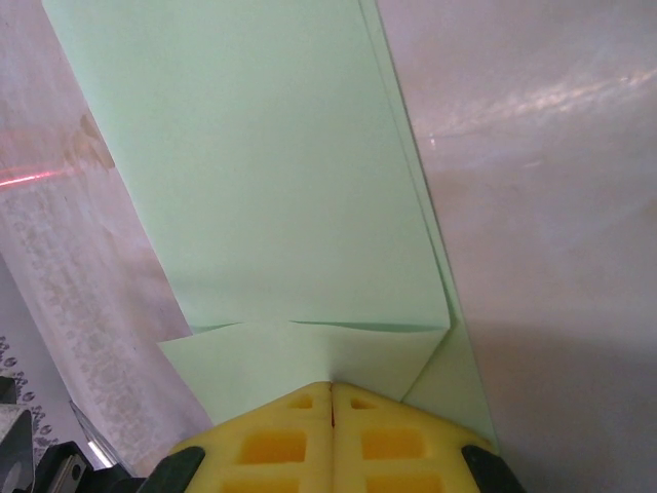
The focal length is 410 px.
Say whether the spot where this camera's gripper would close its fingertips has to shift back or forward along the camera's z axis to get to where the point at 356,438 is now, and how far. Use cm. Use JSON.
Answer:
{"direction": "back", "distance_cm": 2.6}

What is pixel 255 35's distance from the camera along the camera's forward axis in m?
0.069

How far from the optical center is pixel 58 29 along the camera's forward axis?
0.127 m

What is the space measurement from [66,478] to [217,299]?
0.120 m

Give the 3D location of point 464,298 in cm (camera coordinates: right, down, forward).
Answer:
(2.0, 0.7, 6.1)

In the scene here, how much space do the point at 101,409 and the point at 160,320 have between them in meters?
0.306

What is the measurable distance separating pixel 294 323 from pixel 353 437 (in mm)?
33

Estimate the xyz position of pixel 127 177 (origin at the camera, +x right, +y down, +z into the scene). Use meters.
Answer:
(-0.066, -0.024, 0.132)

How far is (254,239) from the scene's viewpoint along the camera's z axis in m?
0.093

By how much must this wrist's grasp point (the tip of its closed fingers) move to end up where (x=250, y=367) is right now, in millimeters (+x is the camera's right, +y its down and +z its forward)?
(-23, -1, 24)

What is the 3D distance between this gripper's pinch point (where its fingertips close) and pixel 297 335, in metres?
0.018

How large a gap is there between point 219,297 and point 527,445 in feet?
0.281

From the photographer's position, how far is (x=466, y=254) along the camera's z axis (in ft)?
0.189

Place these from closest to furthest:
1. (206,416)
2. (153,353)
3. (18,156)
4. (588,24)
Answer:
(588,24)
(206,416)
(153,353)
(18,156)

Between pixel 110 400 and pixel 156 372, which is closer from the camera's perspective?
pixel 156 372

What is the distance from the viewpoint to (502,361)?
0.060m

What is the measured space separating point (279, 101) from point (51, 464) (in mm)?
182

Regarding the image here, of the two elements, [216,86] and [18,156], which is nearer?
[216,86]

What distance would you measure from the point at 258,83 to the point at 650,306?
0.221ft

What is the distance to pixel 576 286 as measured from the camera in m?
0.049

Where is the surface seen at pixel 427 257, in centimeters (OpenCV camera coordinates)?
(1.5, 0.1, 6.2)

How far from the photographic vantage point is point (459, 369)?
66 millimetres

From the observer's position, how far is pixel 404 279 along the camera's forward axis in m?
0.067

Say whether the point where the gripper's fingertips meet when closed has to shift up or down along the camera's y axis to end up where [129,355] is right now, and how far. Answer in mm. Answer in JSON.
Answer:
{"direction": "down", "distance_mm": 24}

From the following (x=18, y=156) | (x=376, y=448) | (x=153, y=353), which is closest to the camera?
(x=376, y=448)

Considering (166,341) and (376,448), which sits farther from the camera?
(166,341)

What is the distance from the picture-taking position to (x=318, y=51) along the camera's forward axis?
0.204 feet
